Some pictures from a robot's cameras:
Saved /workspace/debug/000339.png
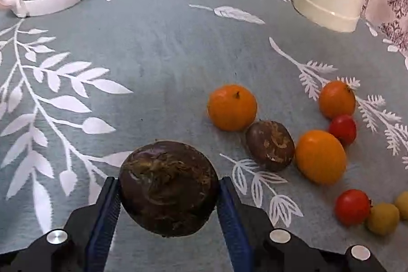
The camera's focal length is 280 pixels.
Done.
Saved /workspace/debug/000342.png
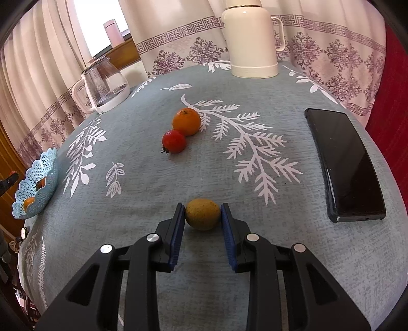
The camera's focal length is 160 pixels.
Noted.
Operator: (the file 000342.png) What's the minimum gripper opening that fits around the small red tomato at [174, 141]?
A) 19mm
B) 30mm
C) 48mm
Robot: B) 30mm
